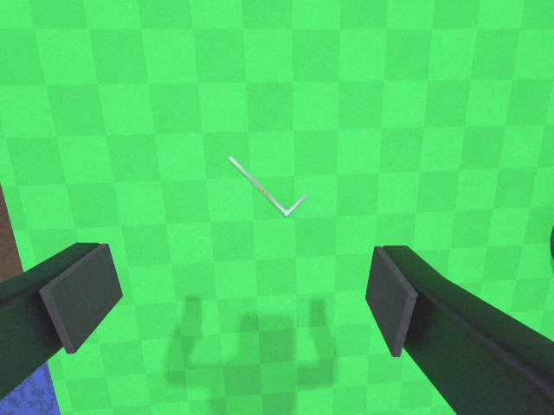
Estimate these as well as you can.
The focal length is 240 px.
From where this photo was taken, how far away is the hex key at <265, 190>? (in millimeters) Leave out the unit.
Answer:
189
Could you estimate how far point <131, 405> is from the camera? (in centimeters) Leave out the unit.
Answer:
22.3
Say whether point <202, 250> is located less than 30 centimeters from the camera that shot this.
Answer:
yes
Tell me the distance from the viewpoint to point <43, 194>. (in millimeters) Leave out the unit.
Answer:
181
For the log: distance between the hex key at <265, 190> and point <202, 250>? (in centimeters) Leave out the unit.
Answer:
7.1
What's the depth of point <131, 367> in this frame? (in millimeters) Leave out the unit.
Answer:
215
